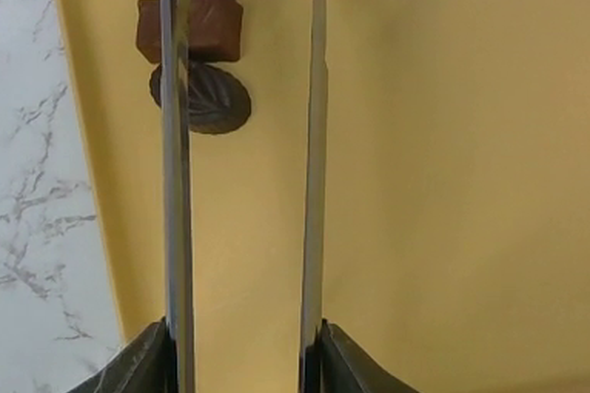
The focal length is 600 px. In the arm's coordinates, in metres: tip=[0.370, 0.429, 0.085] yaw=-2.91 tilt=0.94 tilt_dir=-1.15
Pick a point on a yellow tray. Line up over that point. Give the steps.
Yellow tray: pixel (536, 193)
Spot straight below the gripper: (290, 323)
Error right in the picture ≈ 0.081 m
Error up in the picture ≈ 0.043 m
Picture right, in the arm's axes = (cos(yaw), sin(yaw)) = (cos(-2.91), sin(-2.91)) = (-0.973, -0.230)
Picture up, in the arm's axes = (-sin(yaw), cos(yaw)) = (0.230, -0.973)
Move = error right · picture right + error up · picture up = 0.081 · (-0.973, -0.230) + 0.043 · (0.230, -0.973) = (-0.069, -0.060) m
Goal = tip + move = (0.370, 0.429) + (-0.069, -0.060) = (0.301, 0.369) m
Distance to move = √((-0.069)² + (-0.060)²) = 0.091 m
Lined up before moving (within 0.02 m)? 0.091 ≥ 0.02, so no
